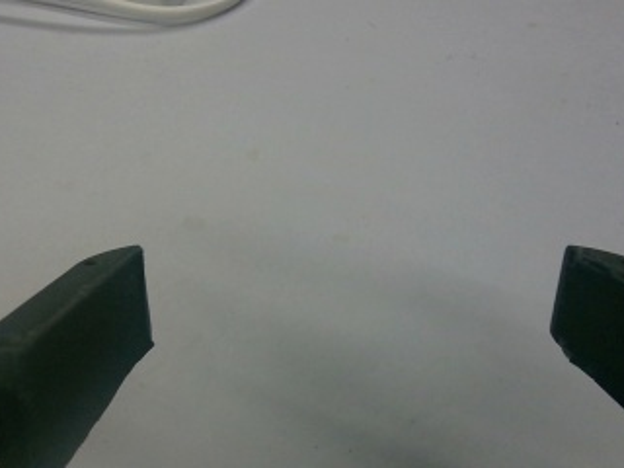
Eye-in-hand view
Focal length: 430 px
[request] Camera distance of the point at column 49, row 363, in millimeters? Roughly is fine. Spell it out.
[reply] Sixty-two millimetres
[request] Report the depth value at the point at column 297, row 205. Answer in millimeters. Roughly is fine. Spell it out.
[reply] One hundred seventy-five millimetres
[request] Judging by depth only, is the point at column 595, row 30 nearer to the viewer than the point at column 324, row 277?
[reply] No
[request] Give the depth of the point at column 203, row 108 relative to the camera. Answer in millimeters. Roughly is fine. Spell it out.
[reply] Two hundred nine millimetres
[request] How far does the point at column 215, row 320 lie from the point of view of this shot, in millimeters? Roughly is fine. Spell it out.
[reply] One hundred forty-eight millimetres
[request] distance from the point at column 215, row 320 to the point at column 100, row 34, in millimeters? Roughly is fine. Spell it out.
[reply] Two hundred millimetres
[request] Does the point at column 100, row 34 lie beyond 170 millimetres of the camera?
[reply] Yes
